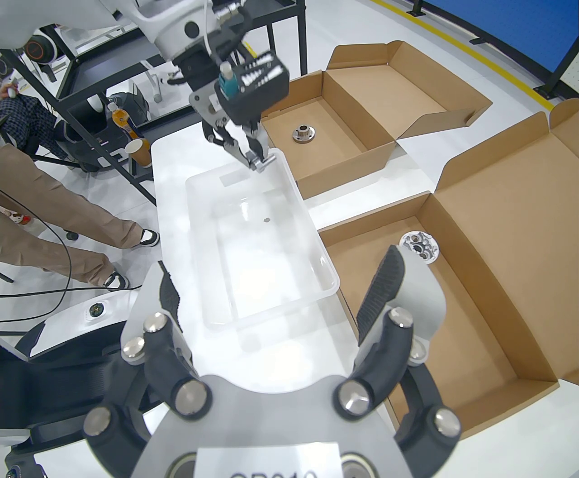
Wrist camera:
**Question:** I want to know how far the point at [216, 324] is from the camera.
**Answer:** 33.8 cm

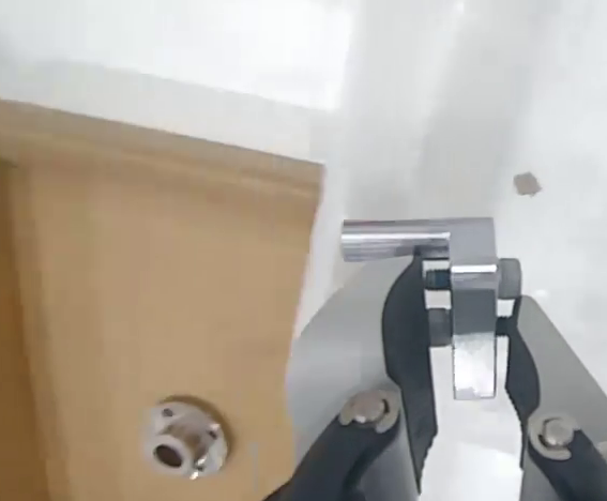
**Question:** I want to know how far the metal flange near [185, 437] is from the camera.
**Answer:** 33.3 cm

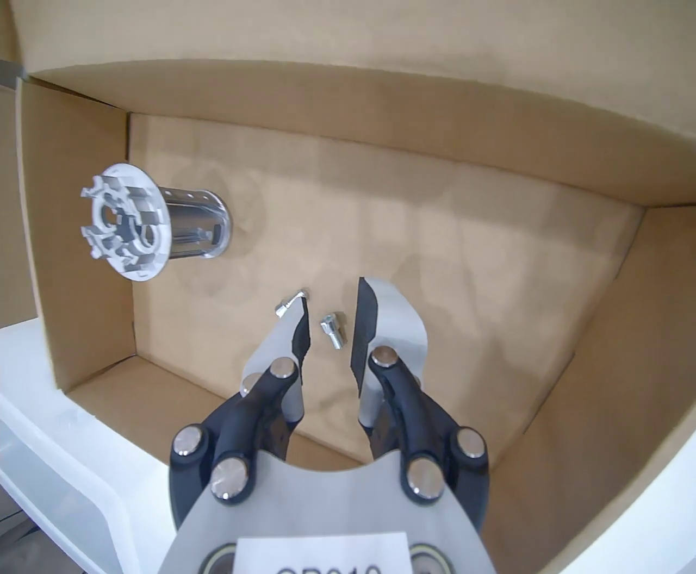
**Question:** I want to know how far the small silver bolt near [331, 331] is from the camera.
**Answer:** 16.3 cm

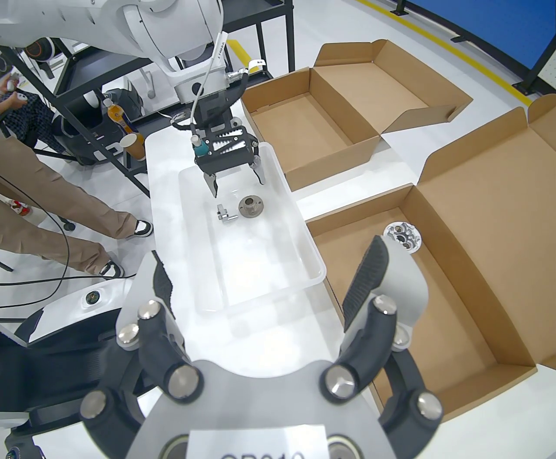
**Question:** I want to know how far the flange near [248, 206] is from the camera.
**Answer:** 46.0 cm

